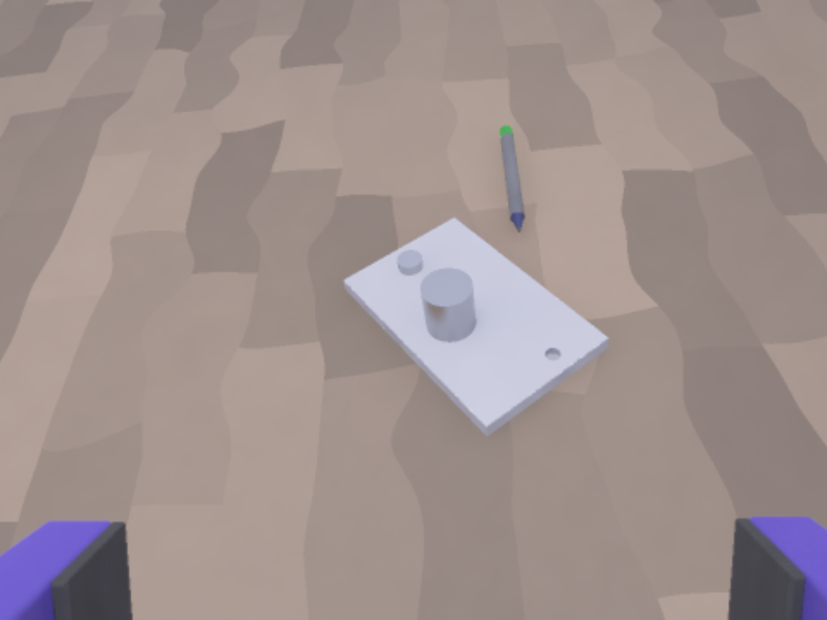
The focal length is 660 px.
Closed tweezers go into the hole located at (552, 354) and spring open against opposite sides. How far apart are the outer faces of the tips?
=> 0.008 m.
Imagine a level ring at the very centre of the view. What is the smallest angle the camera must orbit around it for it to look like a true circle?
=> 43°.
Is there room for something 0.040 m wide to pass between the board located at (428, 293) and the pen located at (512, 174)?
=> No.
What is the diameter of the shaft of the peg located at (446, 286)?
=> 0.028 m.
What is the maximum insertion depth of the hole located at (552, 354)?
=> 0.005 m.
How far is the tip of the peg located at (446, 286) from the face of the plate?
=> 0.029 m.
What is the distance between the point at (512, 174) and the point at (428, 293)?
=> 0.148 m.
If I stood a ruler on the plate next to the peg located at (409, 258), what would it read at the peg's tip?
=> 0.007 m.
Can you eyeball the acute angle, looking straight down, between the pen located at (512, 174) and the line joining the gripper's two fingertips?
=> 90°.
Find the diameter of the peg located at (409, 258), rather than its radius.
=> 0.015 m.
